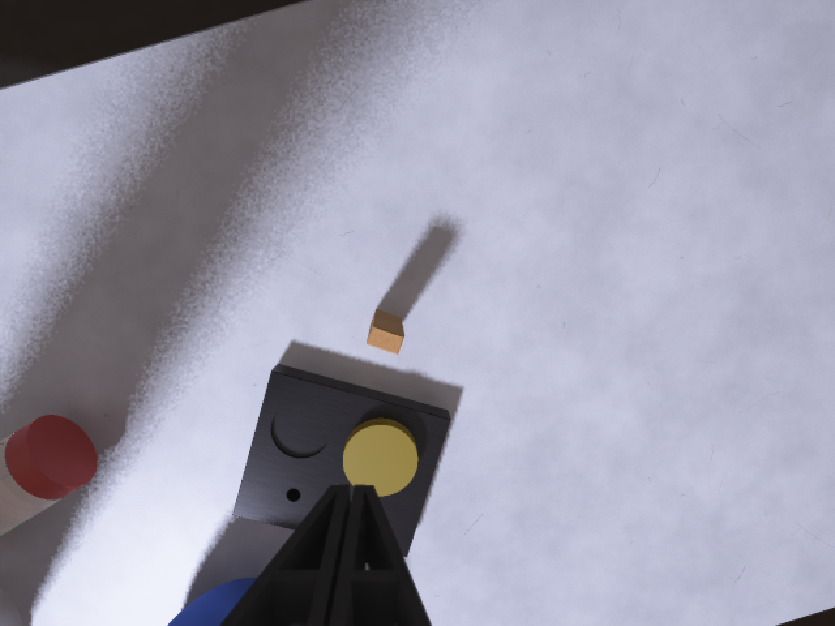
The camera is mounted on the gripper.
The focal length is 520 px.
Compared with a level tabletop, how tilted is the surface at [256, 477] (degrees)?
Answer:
approx. 0°
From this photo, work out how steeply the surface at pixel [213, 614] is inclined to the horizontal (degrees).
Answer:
approx. 87°
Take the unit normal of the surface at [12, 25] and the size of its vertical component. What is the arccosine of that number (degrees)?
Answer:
approx. 90°
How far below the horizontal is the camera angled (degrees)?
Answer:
approx. 81°
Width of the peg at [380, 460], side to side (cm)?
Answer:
approx. 5 centimetres
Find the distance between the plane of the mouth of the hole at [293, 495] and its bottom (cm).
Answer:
approx. 1 centimetre
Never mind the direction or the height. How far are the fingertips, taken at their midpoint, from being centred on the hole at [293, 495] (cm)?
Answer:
approx. 13 centimetres
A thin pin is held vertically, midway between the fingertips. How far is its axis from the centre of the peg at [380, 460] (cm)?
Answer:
approx. 9 centimetres
